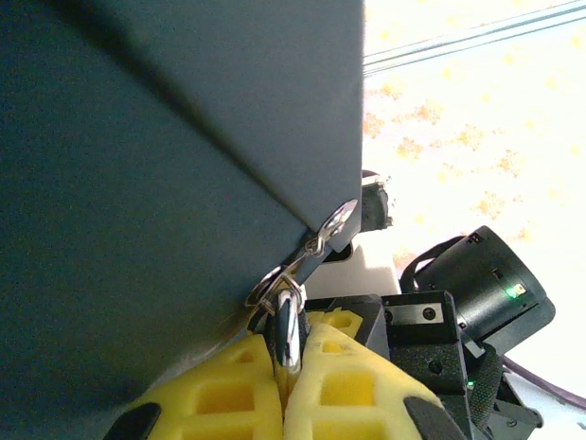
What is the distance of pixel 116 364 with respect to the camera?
63 millimetres

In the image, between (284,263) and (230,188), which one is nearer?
(230,188)

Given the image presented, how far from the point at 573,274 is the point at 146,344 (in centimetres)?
80.9

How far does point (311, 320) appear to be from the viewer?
0.513 feet

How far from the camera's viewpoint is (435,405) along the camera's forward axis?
0.062 m

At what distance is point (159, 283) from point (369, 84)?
32.13 inches

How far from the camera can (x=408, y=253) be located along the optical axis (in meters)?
0.729

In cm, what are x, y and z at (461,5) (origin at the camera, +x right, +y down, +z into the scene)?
(30.7, -39.2, 67.5)

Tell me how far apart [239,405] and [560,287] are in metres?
0.783

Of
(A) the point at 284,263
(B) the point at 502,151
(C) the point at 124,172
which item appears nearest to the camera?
(C) the point at 124,172

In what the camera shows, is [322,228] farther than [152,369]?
Yes

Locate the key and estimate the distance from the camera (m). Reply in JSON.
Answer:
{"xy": [288, 331], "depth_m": 0.075}

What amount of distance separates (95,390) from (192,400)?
0.054 feet

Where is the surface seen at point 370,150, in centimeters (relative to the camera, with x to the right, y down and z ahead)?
(16.1, -14.4, 77.6)

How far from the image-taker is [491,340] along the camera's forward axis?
23.5 cm

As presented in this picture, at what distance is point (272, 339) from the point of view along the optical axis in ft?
0.265

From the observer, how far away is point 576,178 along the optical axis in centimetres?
69.8

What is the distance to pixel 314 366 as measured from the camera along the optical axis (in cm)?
7.4
